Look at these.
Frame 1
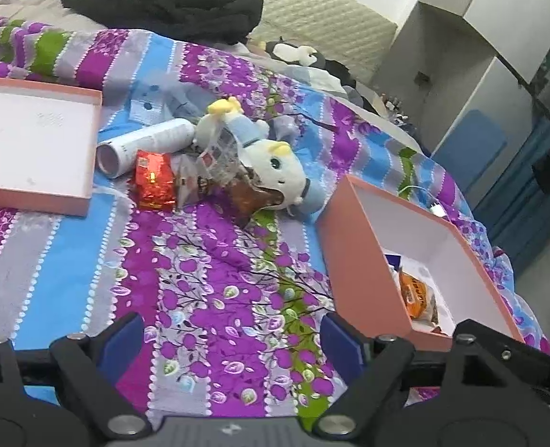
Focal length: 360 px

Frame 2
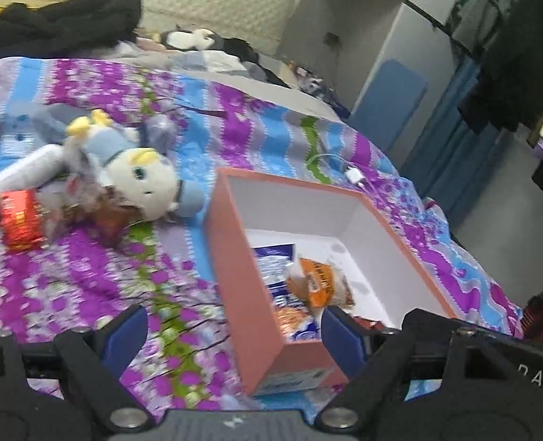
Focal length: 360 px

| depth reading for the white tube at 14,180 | 447 millimetres |
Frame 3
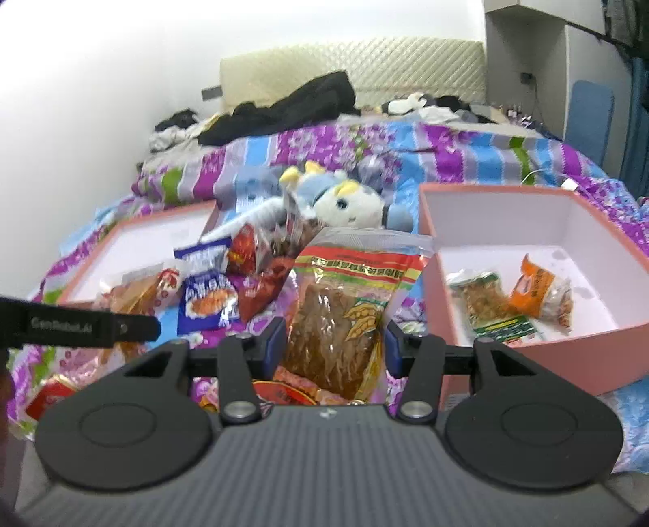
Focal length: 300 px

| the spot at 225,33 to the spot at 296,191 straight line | 1947 millimetres |
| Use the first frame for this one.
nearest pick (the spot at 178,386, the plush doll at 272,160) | The spot at 178,386 |
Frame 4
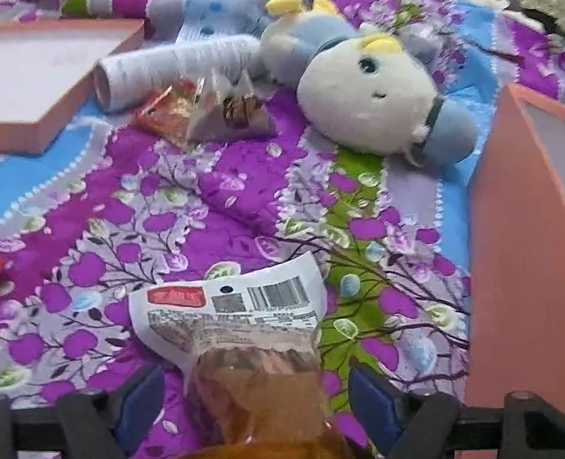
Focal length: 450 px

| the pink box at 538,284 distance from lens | 185 millimetres |
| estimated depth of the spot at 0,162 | 337 millimetres |
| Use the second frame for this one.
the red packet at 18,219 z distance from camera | 416 millimetres |
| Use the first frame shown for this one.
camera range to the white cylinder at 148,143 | 535 millimetres |
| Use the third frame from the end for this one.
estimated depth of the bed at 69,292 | 400 millimetres |
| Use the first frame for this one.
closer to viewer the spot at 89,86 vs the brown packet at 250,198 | The brown packet at 250,198 |
